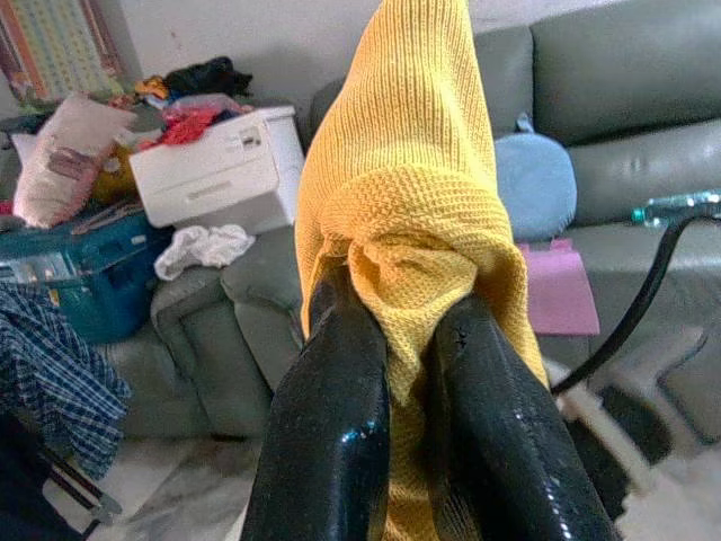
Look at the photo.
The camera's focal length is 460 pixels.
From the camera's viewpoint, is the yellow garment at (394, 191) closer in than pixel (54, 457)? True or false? True
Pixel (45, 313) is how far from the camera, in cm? 76.1 cm.
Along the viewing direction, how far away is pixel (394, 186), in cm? About 8.0 cm from the camera.
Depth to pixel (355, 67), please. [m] I'd say 0.120 m.
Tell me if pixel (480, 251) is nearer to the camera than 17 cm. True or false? True
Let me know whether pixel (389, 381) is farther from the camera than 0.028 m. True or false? True
